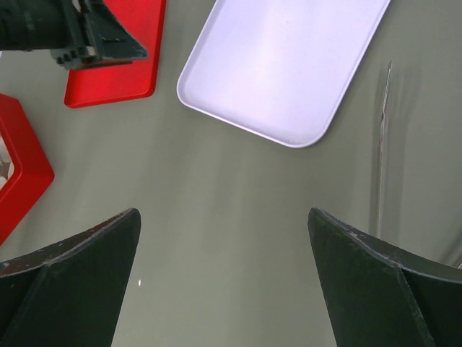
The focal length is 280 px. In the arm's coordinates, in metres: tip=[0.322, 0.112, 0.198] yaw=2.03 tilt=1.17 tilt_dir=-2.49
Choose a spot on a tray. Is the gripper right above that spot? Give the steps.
Tray: pixel (270, 69)
Spot straight below the gripper: (294, 232)
Error right in the picture ≈ -0.017 m
Error up in the picture ≈ 0.201 m
Picture right, in the arm's axes = (cos(yaw), sin(yaw)) = (cos(2.03), sin(2.03)) = (-0.443, 0.896)
Picture up, in the arm's axes = (-sin(yaw), cos(yaw)) = (-0.896, -0.443)
Move = error right × picture right + error up × picture up = -0.017 × (-0.443, 0.896) + 0.201 × (-0.896, -0.443) = (-0.173, -0.104) m
New position = tip + move = (0.322, 0.112) + (-0.173, -0.104) = (0.149, 0.008) m
Distance to move = √((-0.173)² + (-0.104)²) = 0.202 m
Lined up (within 0.02 m)? 0.202 ≥ 0.02, so no
